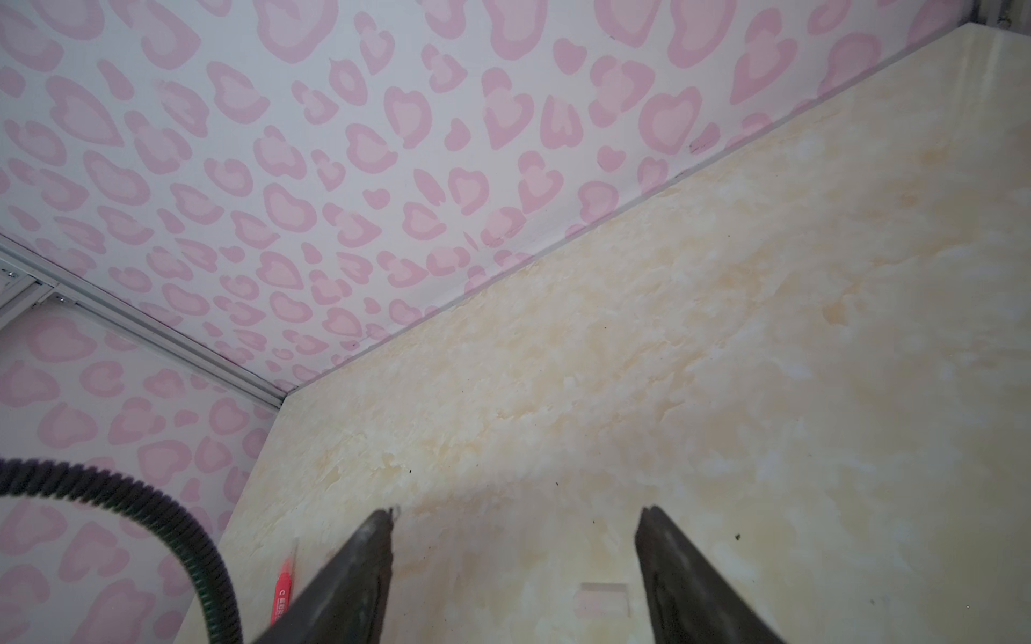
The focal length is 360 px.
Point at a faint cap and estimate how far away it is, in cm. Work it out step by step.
Pixel: (605, 597)
Edge pixels: (575, 600), (629, 600)
Size in the image = 629 - 575 = 54 px
Actual size ≈ 3.8 cm
Depth = focal length × actual size / size in the image = 360 × 3.8 / 54 = 25.3 cm
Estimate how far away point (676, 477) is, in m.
0.271
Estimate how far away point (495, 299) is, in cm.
53.4
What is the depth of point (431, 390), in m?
0.500
